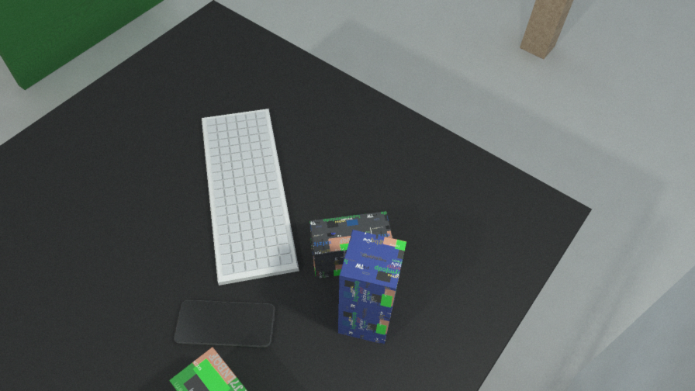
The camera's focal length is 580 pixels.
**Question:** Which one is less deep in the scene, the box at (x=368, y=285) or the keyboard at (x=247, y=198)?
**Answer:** box

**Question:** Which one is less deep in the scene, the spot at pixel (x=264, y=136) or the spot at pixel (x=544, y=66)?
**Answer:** spot at pixel (x=264, y=136)

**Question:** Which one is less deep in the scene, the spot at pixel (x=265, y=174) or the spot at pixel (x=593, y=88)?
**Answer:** spot at pixel (x=265, y=174)

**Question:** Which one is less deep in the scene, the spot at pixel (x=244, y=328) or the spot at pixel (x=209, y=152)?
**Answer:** spot at pixel (x=244, y=328)

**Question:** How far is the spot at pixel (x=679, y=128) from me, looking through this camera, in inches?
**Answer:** 78.2

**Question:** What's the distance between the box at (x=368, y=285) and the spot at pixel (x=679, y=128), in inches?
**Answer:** 66.8

